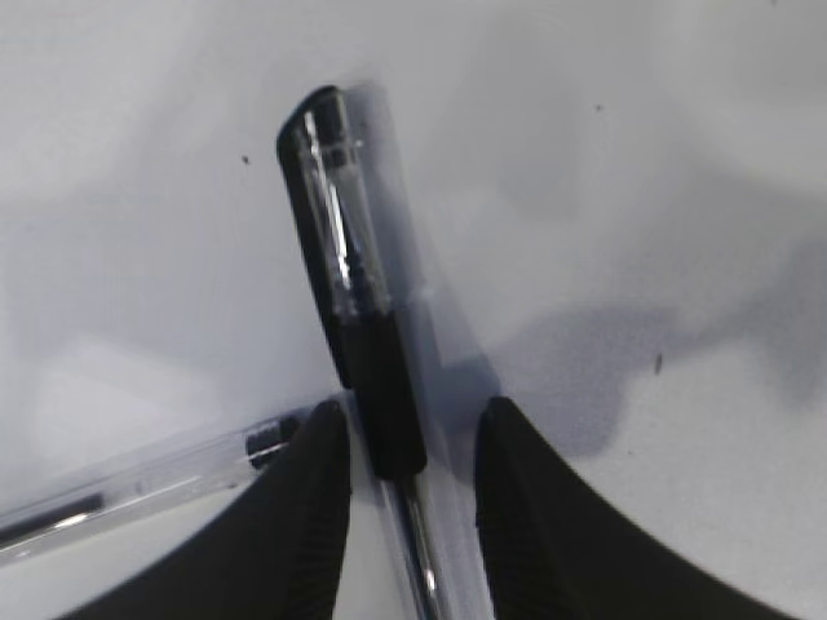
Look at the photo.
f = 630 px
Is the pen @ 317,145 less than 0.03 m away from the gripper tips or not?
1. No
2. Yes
1. No
